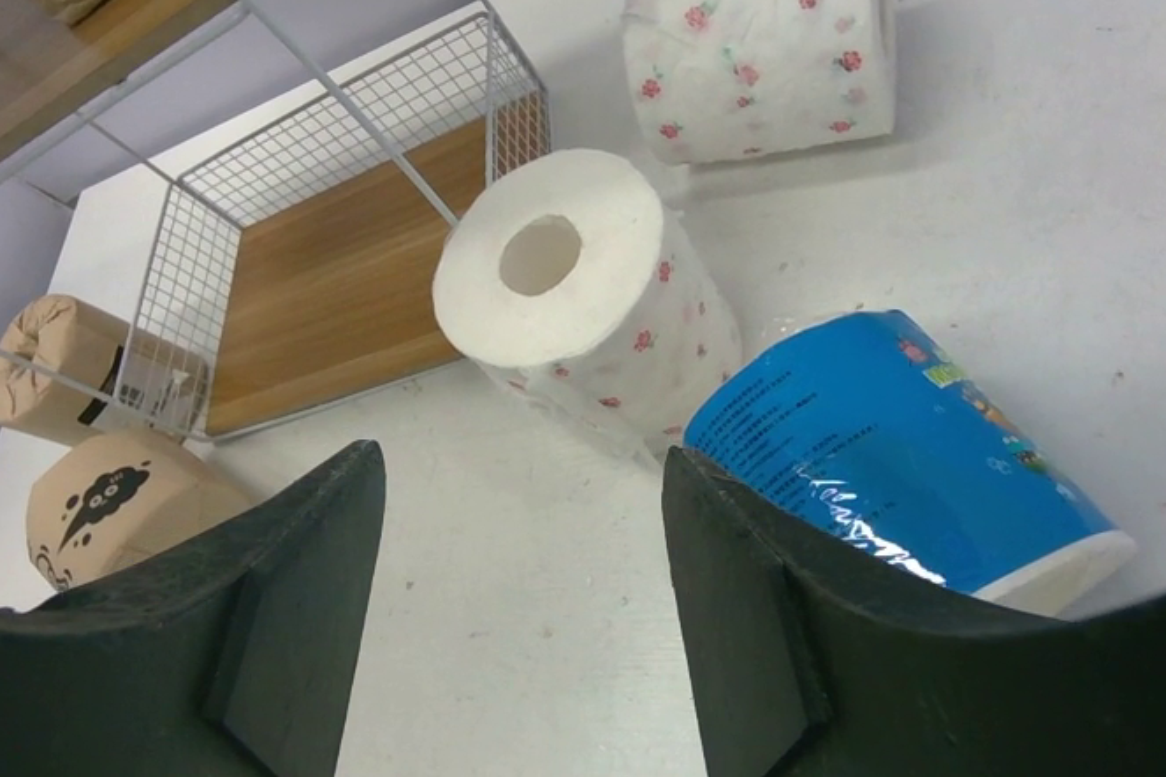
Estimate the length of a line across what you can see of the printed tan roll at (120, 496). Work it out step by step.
True span ≈ 11.4 cm
Edge pixels: (28, 540), (200, 460)
Apparent span = √((200 − 28)² + (540 − 460)²) = 190 px
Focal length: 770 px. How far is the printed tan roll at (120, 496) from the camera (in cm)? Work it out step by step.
Depth = focal length × true span ÷ apparent span = 770 × 11.4 ÷ 190 = 46.2 cm
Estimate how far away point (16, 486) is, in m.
0.691
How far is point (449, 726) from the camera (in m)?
0.386
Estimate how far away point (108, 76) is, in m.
0.292
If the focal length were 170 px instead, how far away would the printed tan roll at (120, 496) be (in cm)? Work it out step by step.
Depth = focal length × true span ÷ apparent span = 170 × 11.4 ÷ 190 = 10.2 cm
